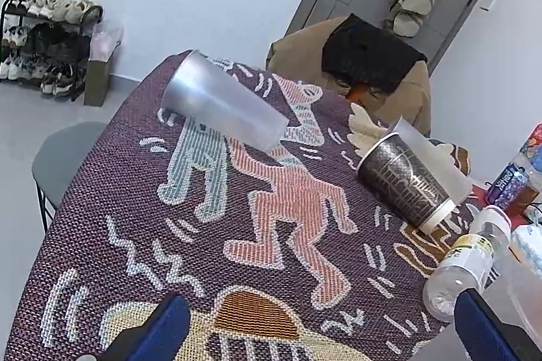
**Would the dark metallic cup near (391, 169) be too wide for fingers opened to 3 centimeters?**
yes

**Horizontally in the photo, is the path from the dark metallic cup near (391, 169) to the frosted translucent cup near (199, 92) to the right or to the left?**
left

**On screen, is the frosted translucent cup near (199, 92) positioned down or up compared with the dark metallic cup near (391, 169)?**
up

